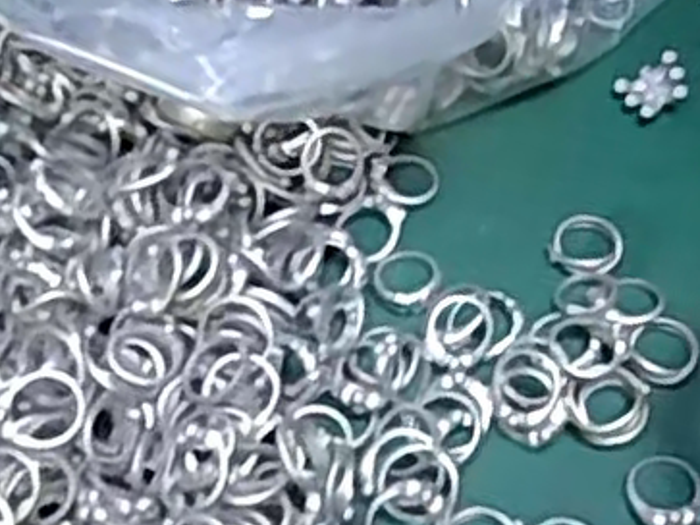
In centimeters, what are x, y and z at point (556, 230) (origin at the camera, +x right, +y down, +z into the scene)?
(6.3, -1.0, 37.8)

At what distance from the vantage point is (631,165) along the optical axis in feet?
1.28

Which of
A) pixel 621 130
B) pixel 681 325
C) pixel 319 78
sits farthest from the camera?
pixel 621 130

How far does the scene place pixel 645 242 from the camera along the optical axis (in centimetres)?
37.3

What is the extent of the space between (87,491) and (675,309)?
172 mm

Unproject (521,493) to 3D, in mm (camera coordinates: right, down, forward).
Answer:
(46, 62, 331)

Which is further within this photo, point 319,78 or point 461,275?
point 461,275

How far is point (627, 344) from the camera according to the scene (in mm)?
350

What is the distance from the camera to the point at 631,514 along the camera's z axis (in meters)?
0.33

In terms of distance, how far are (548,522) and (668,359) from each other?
0.06 meters

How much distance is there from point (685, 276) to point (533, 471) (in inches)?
3.07

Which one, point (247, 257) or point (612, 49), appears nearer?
point (247, 257)

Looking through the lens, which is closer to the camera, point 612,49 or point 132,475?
point 132,475

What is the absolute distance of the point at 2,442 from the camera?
312mm

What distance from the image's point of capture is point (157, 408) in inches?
13.29

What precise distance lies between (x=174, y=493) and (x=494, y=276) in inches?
4.50

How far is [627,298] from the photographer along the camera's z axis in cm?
35.9

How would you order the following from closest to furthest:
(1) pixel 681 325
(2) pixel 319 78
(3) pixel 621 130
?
(2) pixel 319 78 < (1) pixel 681 325 < (3) pixel 621 130

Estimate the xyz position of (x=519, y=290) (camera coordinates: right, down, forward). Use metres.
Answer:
(0.051, 0.008, 0.367)

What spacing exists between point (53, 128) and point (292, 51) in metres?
0.10

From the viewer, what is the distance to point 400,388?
0.35 metres

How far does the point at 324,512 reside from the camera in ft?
1.08
